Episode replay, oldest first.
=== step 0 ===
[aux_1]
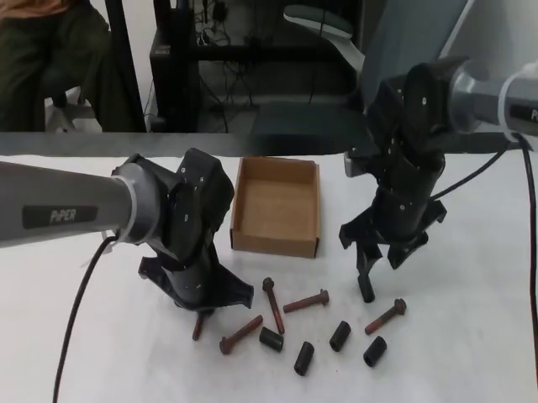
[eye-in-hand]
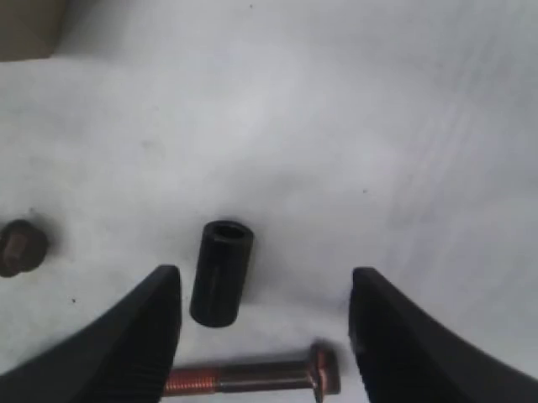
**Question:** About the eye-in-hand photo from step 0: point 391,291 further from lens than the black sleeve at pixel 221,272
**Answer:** no

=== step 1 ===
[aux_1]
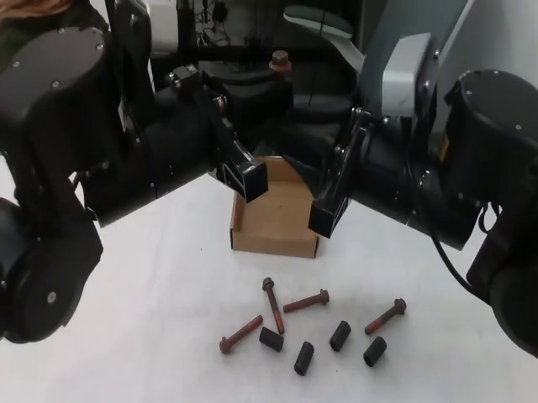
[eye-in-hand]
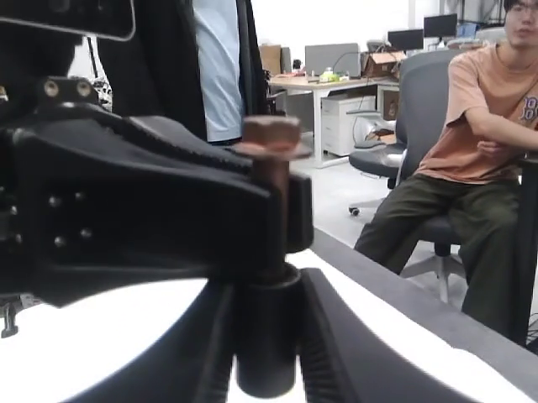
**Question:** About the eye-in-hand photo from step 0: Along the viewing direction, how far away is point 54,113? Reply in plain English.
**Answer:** Around 15 cm.

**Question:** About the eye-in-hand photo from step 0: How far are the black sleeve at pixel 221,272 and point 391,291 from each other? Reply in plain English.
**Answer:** About 6 cm apart.

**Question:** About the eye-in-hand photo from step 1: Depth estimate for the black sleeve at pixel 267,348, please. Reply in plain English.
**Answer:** Roughly 11 cm.

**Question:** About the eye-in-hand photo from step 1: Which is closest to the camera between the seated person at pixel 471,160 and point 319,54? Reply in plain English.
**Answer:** The seated person at pixel 471,160 is in front.

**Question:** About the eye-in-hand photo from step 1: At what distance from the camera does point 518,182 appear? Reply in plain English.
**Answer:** The camera is 155 cm from point 518,182.

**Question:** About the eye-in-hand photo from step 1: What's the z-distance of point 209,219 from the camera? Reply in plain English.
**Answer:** Roughly 11 cm from the viewpoint.

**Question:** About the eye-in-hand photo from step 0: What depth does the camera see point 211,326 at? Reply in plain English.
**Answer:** Estimated at 15 cm.

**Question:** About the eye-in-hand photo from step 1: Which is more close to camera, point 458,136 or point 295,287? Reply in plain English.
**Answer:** It's point 295,287.

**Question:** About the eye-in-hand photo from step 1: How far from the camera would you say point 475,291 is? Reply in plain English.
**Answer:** Roughly 133 cm.

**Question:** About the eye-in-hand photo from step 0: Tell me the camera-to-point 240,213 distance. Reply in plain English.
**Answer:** About 15 cm.

